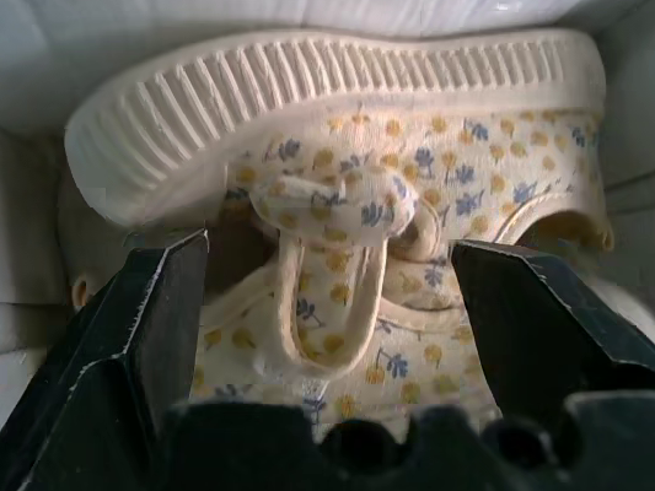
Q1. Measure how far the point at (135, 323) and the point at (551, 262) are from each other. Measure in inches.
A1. 2.5

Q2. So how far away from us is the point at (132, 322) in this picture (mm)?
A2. 64

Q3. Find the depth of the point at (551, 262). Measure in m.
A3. 0.081

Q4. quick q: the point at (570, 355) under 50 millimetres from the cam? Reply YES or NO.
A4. NO

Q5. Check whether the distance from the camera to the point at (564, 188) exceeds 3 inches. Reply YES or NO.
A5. YES

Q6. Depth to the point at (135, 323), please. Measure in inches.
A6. 2.5

